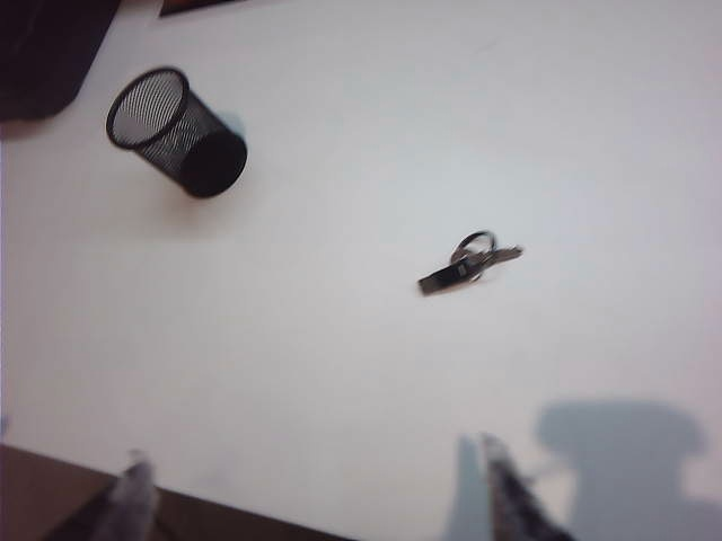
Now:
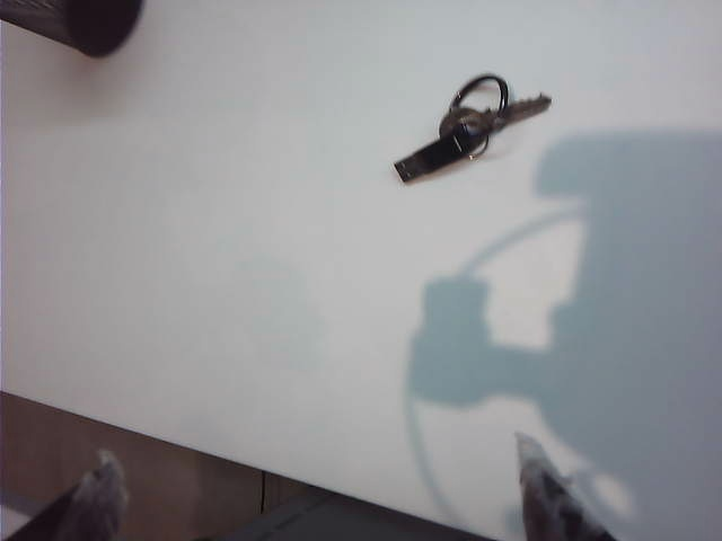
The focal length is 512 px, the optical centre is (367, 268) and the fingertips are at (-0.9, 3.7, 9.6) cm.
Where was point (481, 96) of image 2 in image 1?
[478, 243]
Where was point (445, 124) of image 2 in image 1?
[454, 257]
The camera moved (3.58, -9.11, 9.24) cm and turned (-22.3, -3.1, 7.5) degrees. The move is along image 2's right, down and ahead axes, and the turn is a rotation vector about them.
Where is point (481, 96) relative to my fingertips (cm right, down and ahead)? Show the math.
Match in image 1: (478, 243)
Lens distortion: small
With the camera's turn undone = (478, 243) rotated by (22.3, 3.1, -7.5) degrees = (503, 8)
Disparity in y = 8 - 96 = -88 px
Pixels from centre = 8 - 268 = -260 px
Depth = (focal length * move down - pixels from centre * move ahead) / disparity = (512 * (-9.11) - (-260) * 9.24) / (-88) = (-4664.32 - (-2402.4)) / (-88) = -2261.92 / (-88) = 25.7 cm
Right of the camera = (x - centre x) * depth / focal length = (481 - 367) * 25.7 / 512 = 5.7 cm
Down from the camera = (y - centre y) * depth / focal length = (96 - 268) * 25.7 / 512 = -8.6 cm
From the fingertips = (right, down, depth) - fingertips = (5.7, -8.6, 25.7) - (-0.9, 3.7, 9.6) = (6.6, -12.3, 16.1) cm
Would the fingertips close on that exact spot? no
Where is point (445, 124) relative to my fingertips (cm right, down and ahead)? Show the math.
Match in image 1: (454, 257)
Lens distortion: small
With the camera's turn undone = (454, 257) rotated by (22.3, 3.1, -7.5) degrees = (476, 29)
Disparity in y = 29 - 124 = -95 px
Pixels from centre = 29 - 268 = -239 px
Depth = (focal length * move down - pixels from centre * move ahead) / disparity = (512 * (-9.11) - (-239) * 9.24) / (-95) = (-4664.32 - (-2208.36)) / (-95) = -2455.96 / (-95) = 25.9 cm
Right of the camera = (x - centre x) * depth / focal length = (445 - 367) * 25.9 / 512 = 3.9 cm
Down from the camera = (y - centre y) * depth / focal length = (124 - 268) * 25.9 / 512 = -7.3 cm
From the fingertips = (right, down, depth) - fingertips = (3.9, -7.3, 25.9) - (-0.9, 3.7, 9.6) = (4.8, -11.0, 16.3) cm
Would the fingertips close on that exact spot? no
